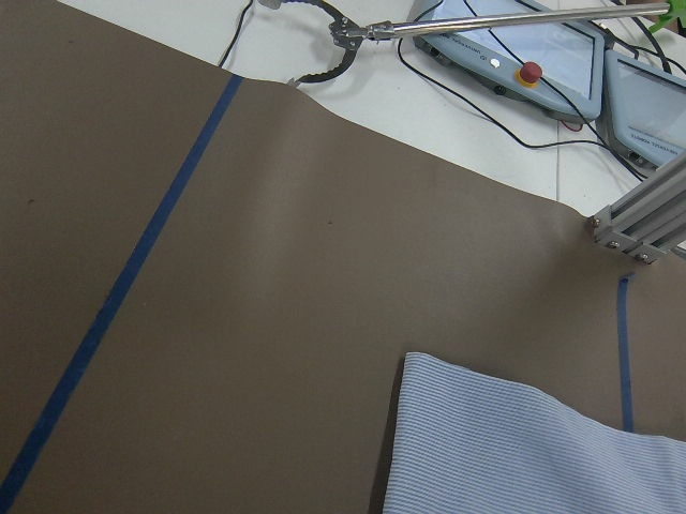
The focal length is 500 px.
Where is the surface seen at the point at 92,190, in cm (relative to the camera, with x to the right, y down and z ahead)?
(-17.9, -5.0, 35.5)

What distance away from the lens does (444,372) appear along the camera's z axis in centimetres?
36.5

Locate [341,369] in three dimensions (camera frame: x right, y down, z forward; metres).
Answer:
(-0.001, 0.077, 0.347)

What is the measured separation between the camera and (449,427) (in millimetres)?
348

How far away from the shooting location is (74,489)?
0.27 metres

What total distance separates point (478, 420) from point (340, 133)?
10.50 inches

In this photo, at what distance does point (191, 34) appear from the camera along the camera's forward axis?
0.60 meters

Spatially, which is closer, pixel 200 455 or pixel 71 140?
pixel 200 455

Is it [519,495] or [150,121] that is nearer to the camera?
[519,495]

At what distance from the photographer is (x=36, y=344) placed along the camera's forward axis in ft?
0.98

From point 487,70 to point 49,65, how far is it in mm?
531

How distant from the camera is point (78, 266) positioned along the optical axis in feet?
1.07

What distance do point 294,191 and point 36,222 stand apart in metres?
0.18

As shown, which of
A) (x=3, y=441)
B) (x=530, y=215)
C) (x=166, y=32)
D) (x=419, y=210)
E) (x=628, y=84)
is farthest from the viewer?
(x=628, y=84)

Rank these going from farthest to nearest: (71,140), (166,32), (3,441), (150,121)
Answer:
(166,32)
(150,121)
(71,140)
(3,441)

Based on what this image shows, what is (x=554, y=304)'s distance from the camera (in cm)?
42.9

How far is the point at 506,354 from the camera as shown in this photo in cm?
39.2

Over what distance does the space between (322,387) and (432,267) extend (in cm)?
14.0

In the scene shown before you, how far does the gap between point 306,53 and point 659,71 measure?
0.60 meters

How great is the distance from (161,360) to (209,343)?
0.03 metres

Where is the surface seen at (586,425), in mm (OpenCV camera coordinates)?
(183, 125, 374)

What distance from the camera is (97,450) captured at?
0.28 metres
